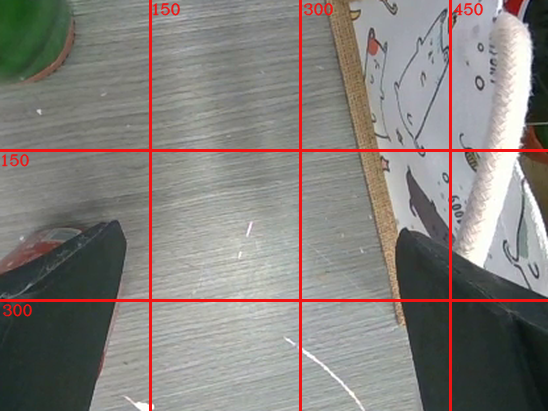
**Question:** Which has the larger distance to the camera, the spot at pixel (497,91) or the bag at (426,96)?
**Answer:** The more distant is the bag at (426,96).

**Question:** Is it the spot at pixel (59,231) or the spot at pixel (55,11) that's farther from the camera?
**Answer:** Farther: the spot at pixel (59,231)

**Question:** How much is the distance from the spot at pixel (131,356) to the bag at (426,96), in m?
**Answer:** 0.226 metres or so.

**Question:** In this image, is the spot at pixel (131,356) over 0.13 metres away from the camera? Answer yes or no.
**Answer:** yes

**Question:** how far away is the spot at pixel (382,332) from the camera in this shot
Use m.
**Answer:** Roughly 0.344 metres.

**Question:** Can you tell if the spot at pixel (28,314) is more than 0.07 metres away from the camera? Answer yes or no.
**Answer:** yes

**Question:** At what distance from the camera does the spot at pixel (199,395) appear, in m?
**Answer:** Somewhere near 0.328 metres.

